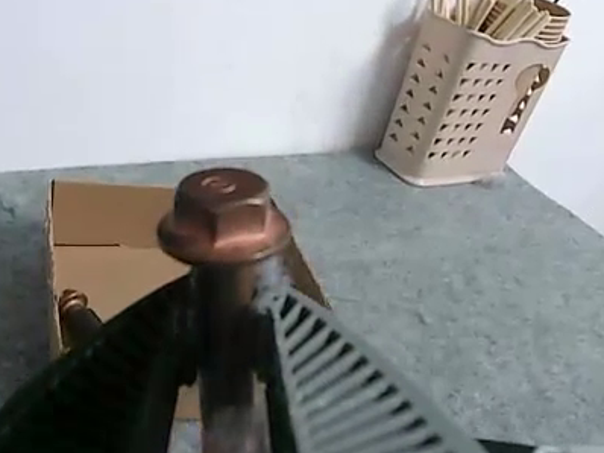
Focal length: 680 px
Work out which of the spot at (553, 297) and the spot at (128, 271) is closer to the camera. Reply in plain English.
Of the two, the spot at (553, 297) and the spot at (128, 271), the one nearest the camera is the spot at (128, 271).
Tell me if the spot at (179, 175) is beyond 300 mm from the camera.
yes
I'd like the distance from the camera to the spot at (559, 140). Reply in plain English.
The camera's distance to the spot at (559, 140) comes out to 908 mm.
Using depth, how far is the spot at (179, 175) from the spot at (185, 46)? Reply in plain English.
The vector from the spot at (179, 175) to the spot at (185, 46) has a length of 112 mm.
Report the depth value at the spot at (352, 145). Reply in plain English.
The photo places the spot at (352, 145) at a depth of 720 mm.
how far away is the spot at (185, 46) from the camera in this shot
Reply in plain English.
Relative to the camera, the spot at (185, 46) sits at a depth of 537 mm.
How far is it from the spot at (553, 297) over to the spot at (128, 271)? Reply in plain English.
The 3D distance between the spot at (553, 297) and the spot at (128, 271) comes to 347 mm.
